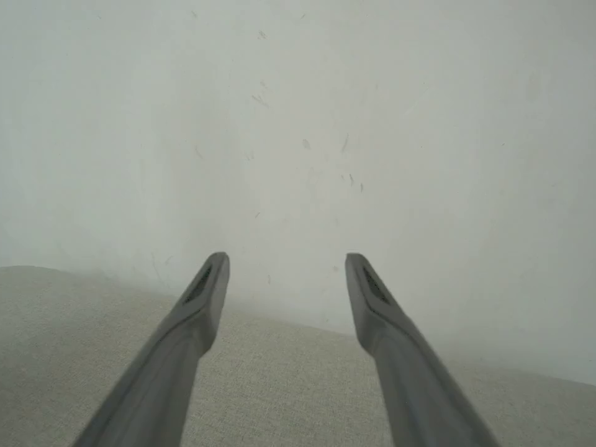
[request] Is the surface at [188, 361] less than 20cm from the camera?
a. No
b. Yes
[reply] b. Yes
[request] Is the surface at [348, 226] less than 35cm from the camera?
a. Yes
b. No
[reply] b. No
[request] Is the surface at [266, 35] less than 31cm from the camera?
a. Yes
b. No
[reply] b. No
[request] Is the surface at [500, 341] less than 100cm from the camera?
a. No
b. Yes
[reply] b. Yes
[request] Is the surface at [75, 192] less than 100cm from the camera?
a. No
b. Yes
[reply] b. Yes
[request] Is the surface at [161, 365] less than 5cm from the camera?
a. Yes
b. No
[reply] b. No
